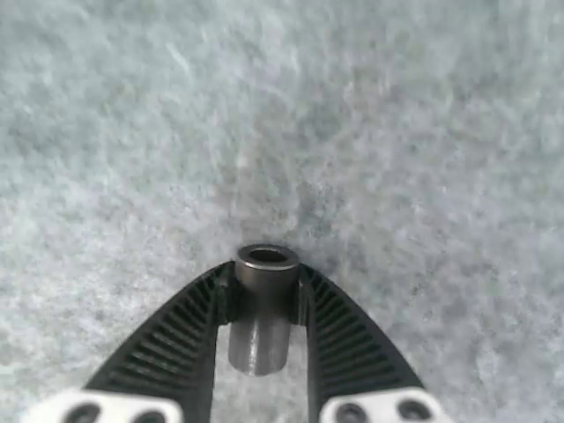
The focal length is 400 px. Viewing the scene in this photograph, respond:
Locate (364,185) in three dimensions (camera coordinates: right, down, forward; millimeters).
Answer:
(22, -8, 119)

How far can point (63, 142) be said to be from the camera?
118 mm

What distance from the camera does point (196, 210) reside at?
0.400ft

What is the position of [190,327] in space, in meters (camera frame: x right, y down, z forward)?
(-0.024, 0.028, 0.096)

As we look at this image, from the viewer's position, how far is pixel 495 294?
127mm

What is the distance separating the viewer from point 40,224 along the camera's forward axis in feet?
0.407

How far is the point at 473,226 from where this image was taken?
0.122 m

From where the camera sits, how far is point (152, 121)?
11.6 cm

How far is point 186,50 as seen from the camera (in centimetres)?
11.1

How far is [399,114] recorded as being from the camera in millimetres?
114

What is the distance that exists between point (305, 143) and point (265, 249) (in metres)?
0.034

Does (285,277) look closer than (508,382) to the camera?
Yes

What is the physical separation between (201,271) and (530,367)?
11.4 cm

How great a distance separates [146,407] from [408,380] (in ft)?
0.169

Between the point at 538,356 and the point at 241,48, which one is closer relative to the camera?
the point at 241,48

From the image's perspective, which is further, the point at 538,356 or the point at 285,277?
the point at 538,356

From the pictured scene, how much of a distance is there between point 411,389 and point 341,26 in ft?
0.299

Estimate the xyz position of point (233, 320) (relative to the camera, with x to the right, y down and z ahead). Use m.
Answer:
(-0.017, 0.031, 0.114)

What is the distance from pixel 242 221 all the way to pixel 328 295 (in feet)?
0.114

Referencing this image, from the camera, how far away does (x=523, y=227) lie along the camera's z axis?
0.122 metres
